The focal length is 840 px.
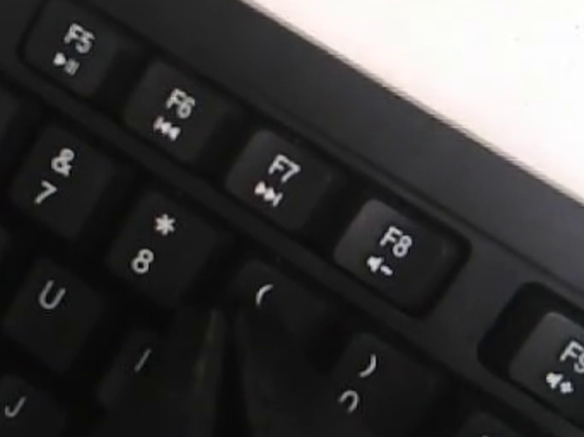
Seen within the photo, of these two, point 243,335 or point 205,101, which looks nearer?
point 243,335

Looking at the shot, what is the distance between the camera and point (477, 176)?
0.413 ft

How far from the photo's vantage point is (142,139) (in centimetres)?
13.1

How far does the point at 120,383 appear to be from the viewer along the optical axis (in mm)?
134

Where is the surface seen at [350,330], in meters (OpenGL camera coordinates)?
(0.009, -0.017, -0.128)

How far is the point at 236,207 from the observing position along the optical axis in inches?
5.11

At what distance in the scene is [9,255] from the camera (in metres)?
0.135

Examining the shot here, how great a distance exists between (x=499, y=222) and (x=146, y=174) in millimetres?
54

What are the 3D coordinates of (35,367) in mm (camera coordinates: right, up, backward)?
(-42, -24, -136)

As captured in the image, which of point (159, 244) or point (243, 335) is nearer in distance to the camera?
point (243, 335)

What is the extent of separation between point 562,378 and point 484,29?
0.185 feet

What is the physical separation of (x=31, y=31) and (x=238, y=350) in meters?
0.064

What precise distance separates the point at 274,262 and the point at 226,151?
1.9 cm

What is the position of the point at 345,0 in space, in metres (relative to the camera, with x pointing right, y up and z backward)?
(0.009, 0.037, -0.142)

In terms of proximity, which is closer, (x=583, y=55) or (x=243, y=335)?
(x=243, y=335)

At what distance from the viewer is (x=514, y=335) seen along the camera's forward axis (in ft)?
0.411

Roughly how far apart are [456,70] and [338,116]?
26 millimetres

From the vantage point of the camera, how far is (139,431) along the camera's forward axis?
0.081 m

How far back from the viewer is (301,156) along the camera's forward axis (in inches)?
4.96

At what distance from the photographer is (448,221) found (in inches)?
4.96
